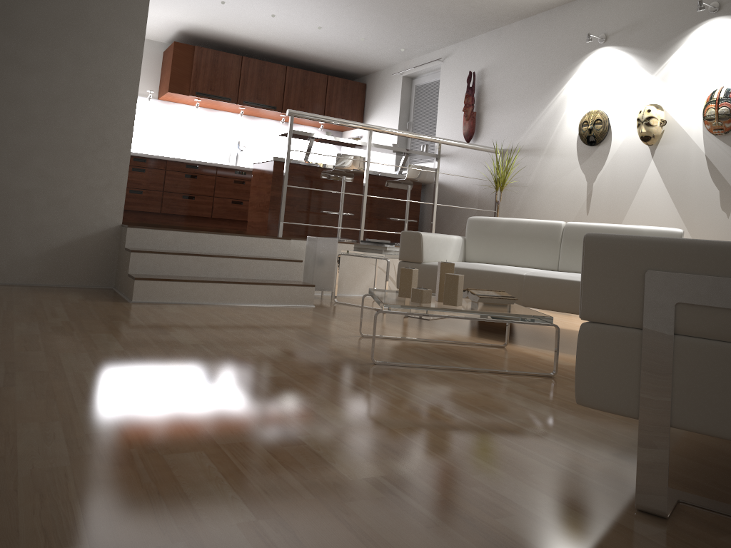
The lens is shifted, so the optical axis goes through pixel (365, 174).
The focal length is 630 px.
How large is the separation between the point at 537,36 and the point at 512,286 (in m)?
3.17

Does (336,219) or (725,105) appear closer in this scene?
(725,105)

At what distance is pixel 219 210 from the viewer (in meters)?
7.82

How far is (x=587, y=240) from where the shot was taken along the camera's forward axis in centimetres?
144

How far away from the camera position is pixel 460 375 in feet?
8.21

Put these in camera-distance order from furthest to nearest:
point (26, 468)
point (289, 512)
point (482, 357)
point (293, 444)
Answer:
point (482, 357) > point (293, 444) > point (26, 468) > point (289, 512)

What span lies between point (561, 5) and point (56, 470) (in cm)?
560

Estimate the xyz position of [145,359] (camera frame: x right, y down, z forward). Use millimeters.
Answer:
(-807, 684, 2299)

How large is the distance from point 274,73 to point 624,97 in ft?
15.2

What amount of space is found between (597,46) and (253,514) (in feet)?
16.6

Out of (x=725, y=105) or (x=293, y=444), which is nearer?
(x=293, y=444)

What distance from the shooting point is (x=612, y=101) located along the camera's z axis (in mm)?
5174

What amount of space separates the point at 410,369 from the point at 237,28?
18.6 feet

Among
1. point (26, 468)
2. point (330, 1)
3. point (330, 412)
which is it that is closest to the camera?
point (26, 468)

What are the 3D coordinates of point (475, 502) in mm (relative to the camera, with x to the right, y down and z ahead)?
(227, 676, 1285)

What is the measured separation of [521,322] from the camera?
264cm

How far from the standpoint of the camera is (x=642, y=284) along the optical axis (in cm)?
136

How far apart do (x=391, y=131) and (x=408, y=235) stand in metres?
1.64

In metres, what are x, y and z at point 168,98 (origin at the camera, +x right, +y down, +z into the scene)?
(-2.53, -0.96, 8.01)

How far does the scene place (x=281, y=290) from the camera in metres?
4.23

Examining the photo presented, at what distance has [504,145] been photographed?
6.26 meters

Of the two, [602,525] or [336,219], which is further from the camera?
[336,219]

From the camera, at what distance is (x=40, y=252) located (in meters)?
4.19
